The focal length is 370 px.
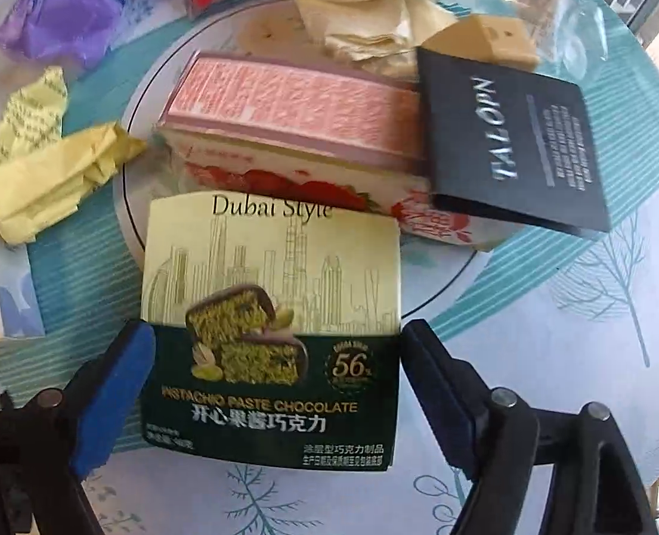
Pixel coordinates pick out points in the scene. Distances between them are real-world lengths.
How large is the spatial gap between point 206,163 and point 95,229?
0.233 ft

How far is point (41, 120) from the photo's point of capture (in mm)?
130

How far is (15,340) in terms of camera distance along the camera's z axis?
0.119m

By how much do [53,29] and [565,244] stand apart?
29.0cm

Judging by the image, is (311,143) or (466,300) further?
(466,300)

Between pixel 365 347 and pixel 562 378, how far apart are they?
10.1cm

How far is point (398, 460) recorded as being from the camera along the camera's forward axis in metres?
0.131

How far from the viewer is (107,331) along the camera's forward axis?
0.448 feet

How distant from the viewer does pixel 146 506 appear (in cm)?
12.6

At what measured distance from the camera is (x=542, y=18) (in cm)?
14.0

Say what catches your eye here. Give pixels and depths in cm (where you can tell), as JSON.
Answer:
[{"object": "pink box", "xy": [288, 108]}, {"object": "black card", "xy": [515, 144], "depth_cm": 8.7}, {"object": "round plate", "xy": [461, 275], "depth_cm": 14.0}]

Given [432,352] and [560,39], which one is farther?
[560,39]

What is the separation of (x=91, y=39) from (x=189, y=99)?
129 millimetres

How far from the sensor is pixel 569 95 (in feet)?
0.301

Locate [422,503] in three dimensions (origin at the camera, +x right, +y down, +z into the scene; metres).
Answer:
(0.043, 0.101, 0.128)

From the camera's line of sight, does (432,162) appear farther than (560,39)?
No

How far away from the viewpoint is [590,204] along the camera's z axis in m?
0.081

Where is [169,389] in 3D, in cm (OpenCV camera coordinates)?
(-5.0, 4.1, 10.6)
